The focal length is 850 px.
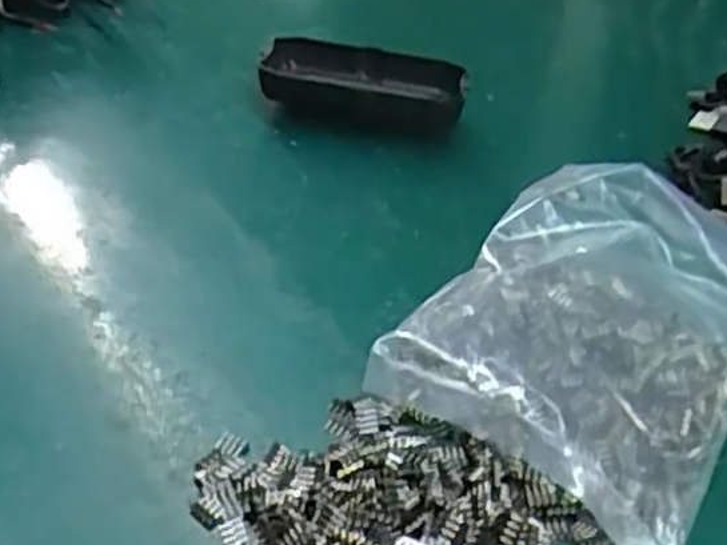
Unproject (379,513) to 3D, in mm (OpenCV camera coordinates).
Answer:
(5, 77, 272)

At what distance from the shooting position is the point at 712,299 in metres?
0.365

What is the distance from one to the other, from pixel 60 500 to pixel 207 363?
0.073m

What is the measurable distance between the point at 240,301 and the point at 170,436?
0.072m

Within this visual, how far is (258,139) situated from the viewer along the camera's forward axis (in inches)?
17.71

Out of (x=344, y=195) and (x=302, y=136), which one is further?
(x=302, y=136)

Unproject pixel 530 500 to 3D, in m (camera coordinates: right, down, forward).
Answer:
(0.056, 0.077, 0.286)

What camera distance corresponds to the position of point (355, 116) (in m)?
0.466

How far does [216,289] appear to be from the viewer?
35.6 cm

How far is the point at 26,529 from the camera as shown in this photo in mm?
265

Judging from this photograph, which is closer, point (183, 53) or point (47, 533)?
point (47, 533)

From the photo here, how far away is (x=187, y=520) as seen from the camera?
27.3 cm

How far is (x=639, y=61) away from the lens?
901 millimetres

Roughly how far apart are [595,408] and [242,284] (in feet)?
0.498

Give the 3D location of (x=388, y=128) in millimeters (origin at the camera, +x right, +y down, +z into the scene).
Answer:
(14, -79, 467)

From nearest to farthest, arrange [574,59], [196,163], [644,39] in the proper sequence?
1. [196,163]
2. [644,39]
3. [574,59]

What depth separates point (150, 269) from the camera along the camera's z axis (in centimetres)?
36.2

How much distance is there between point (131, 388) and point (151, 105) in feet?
0.680

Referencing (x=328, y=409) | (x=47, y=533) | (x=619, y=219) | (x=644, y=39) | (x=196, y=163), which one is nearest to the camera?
(x=47, y=533)

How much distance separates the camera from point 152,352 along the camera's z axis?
32.6cm

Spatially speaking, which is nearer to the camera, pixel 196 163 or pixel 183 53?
pixel 196 163

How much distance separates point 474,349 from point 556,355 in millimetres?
33

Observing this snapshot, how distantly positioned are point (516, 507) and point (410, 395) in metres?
0.055
